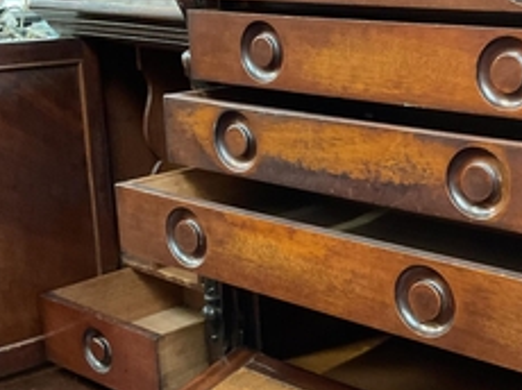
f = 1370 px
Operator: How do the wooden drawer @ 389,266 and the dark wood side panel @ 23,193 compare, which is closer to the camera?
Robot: the wooden drawer
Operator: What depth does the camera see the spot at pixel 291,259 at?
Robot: 1.26m
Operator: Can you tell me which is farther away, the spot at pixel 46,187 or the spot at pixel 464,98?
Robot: the spot at pixel 46,187
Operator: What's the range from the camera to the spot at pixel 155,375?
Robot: 1.64m
